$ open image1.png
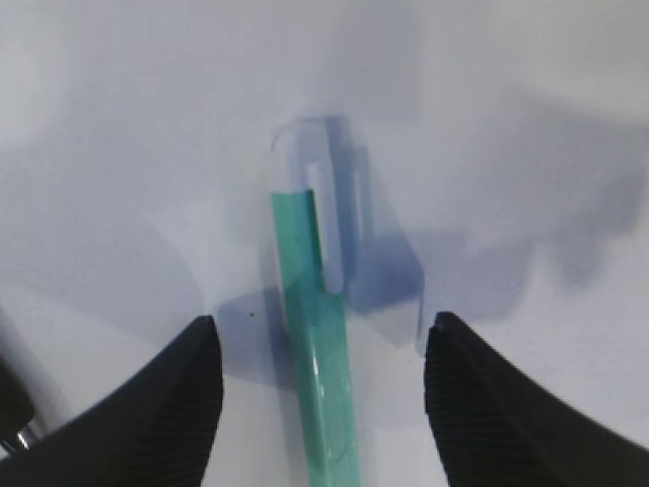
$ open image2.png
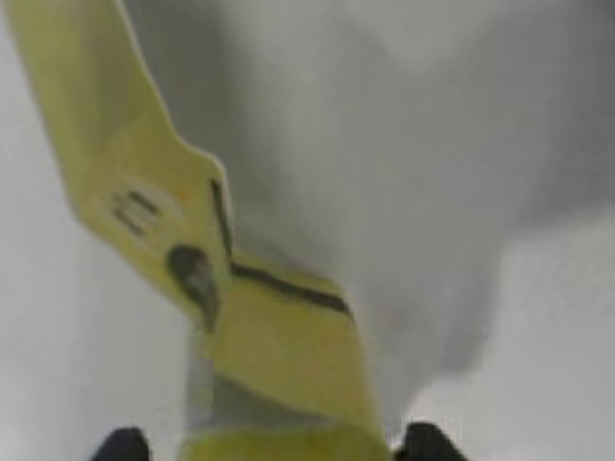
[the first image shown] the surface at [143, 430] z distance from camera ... 3 in.
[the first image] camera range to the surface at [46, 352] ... 5 in.
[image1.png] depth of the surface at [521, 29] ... 4 in.
